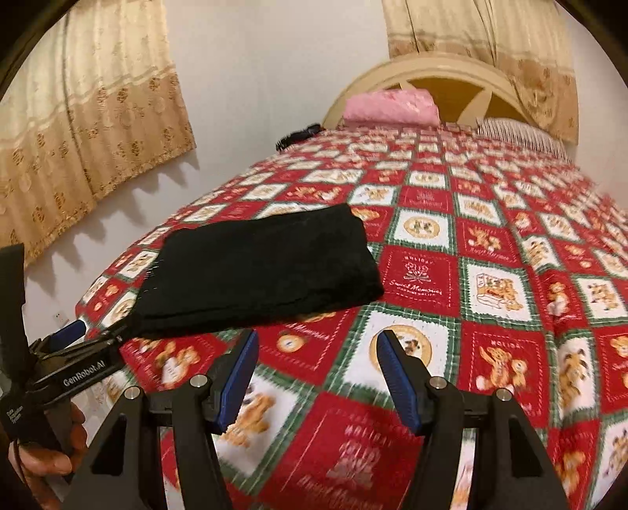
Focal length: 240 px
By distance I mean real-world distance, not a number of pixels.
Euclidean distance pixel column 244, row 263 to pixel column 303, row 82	198.9 cm.
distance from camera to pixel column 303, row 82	153.6 cm.
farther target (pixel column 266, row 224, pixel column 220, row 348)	Pixel column 266, row 224.
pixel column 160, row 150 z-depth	101.7 cm.
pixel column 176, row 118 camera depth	102.1 cm.
